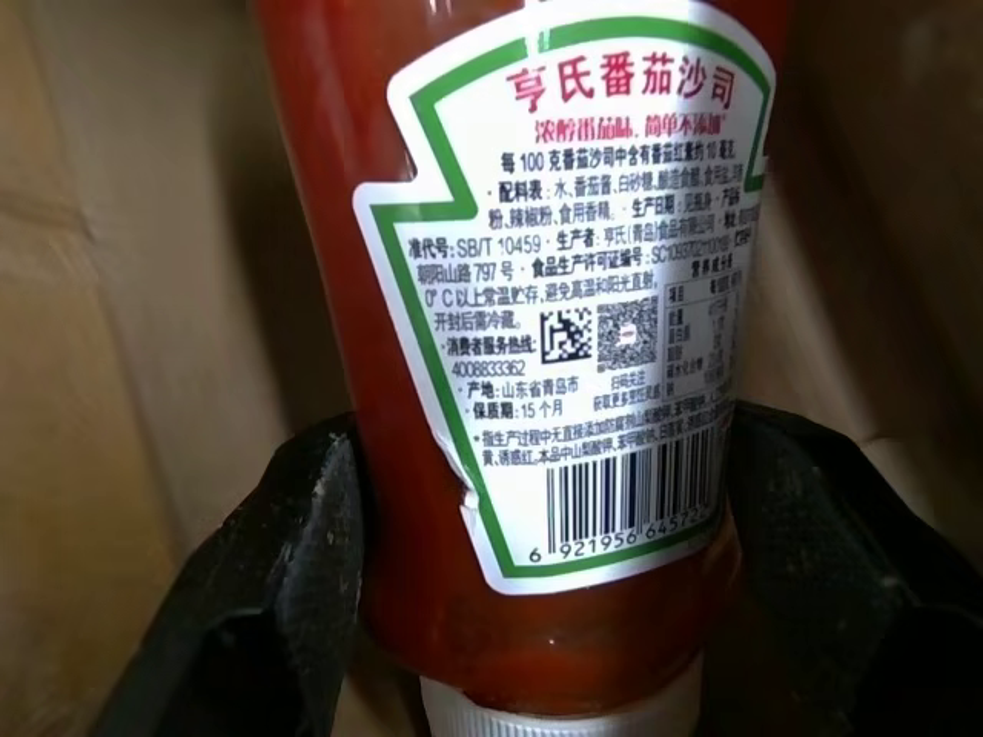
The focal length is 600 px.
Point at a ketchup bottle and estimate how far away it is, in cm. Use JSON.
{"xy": [530, 175], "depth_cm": 6.0}
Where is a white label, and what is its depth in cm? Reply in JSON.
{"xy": [561, 257], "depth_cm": 6.2}
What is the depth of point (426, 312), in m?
0.065
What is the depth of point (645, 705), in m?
0.083
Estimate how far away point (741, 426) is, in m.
0.084
